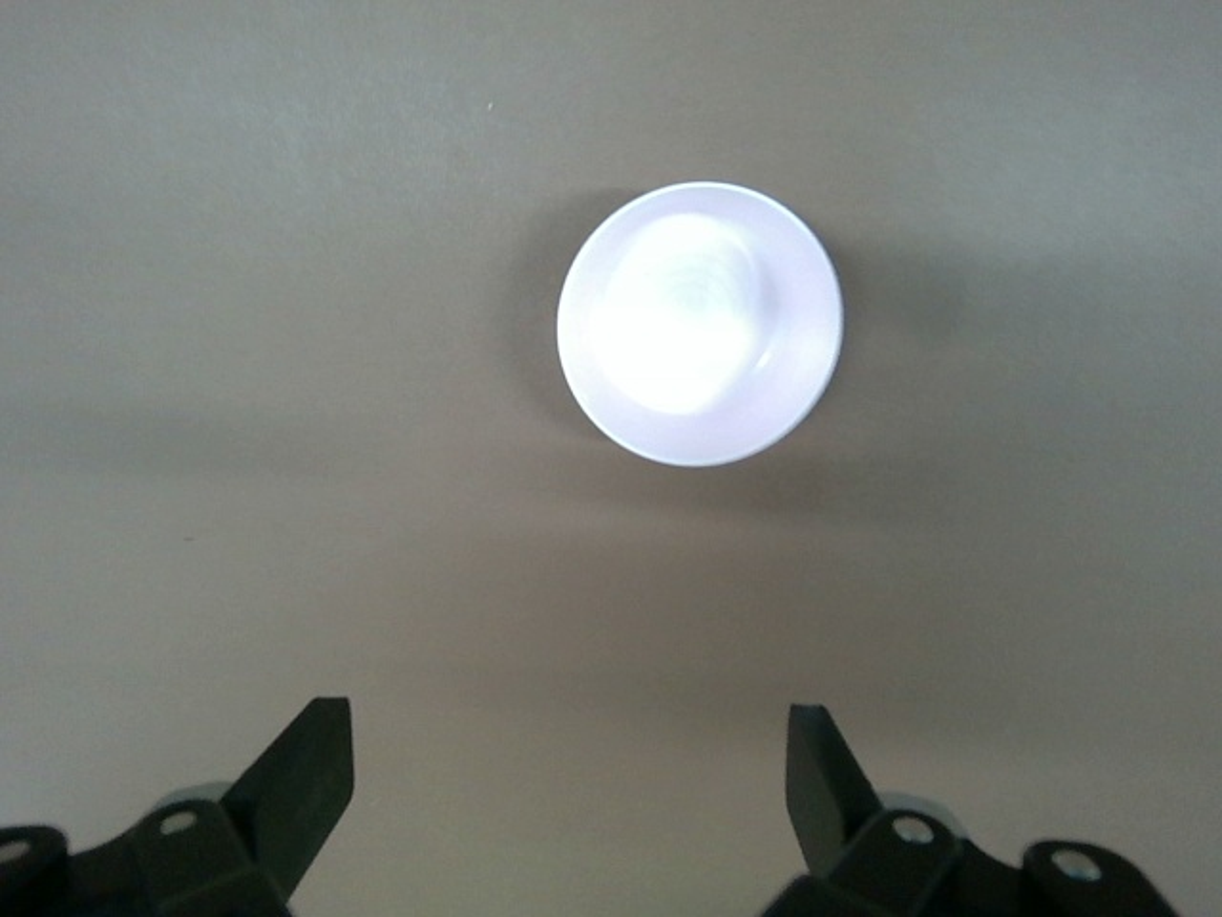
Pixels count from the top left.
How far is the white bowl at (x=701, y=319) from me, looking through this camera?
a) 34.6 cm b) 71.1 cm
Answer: a) 34.6 cm
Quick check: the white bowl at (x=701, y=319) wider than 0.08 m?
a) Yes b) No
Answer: a) Yes
